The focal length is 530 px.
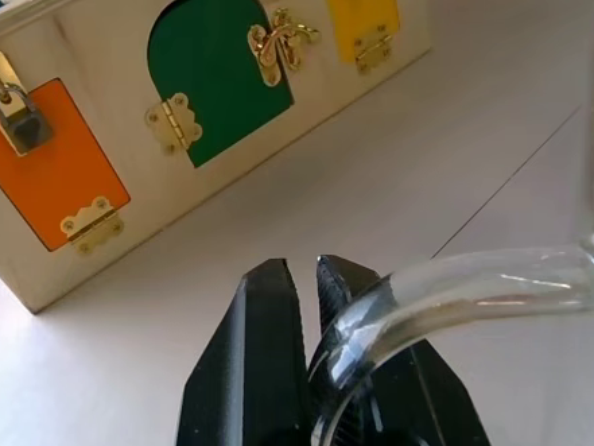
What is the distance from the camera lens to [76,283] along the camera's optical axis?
0.266 m

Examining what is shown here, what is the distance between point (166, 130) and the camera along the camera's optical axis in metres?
0.262

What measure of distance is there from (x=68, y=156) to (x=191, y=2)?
92 mm

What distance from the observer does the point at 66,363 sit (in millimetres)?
226

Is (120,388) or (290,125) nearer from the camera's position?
(120,388)

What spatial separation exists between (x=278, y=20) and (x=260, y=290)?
0.750 feet

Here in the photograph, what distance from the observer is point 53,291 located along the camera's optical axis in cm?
26.0

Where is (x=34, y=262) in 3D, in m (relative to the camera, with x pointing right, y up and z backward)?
(-0.128, -0.019, -0.249)

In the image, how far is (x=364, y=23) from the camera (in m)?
0.312

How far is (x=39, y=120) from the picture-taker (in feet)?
0.730

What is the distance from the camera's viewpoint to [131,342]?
8.83 inches

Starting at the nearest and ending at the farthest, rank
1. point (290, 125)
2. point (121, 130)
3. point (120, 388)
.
point (120, 388) → point (121, 130) → point (290, 125)

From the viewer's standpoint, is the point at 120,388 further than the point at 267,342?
Yes

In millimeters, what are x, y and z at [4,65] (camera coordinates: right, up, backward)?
(-119, 64, -206)

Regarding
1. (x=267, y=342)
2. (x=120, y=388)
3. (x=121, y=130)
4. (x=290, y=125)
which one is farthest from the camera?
(x=290, y=125)

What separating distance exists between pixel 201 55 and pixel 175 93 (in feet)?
0.073

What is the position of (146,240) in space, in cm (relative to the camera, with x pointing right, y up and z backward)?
(-8.2, -1.0, -28.2)

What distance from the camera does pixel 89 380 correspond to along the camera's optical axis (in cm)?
21.4

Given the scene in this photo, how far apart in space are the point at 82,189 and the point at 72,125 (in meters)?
0.032

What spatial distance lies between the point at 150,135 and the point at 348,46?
0.128 m

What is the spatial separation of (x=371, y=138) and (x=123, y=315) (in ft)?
0.521

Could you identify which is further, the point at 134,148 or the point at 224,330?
the point at 134,148

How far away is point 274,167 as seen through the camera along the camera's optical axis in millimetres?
300
